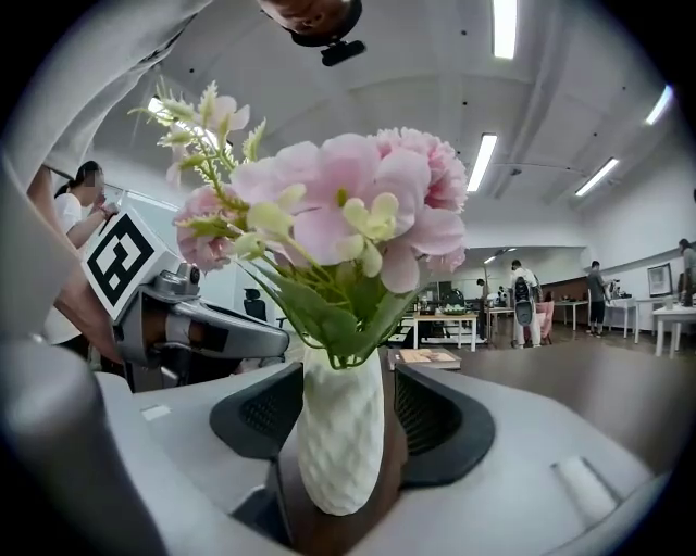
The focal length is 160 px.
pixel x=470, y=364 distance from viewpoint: 46.4 centimetres
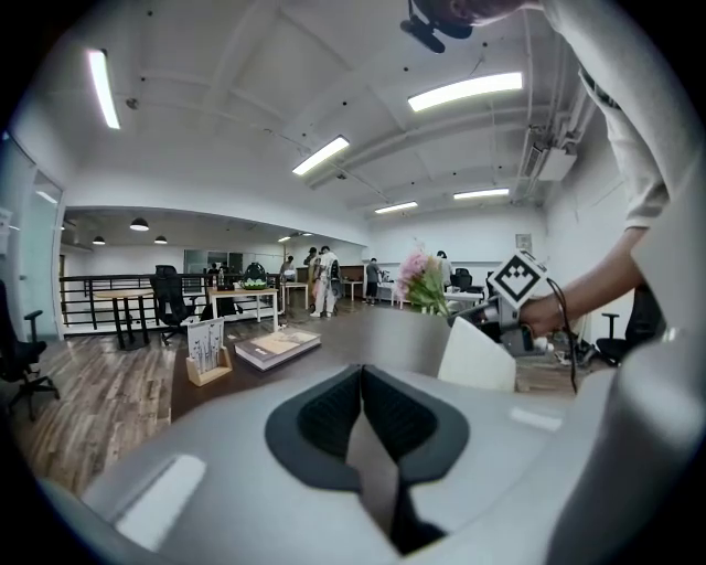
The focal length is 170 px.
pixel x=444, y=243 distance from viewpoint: 454.9 centimetres
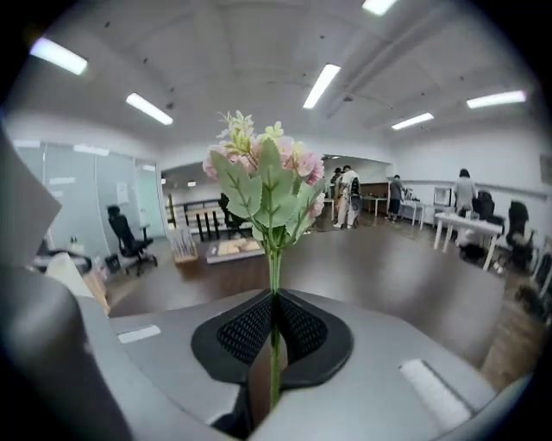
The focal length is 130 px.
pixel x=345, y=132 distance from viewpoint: 328.2 centimetres
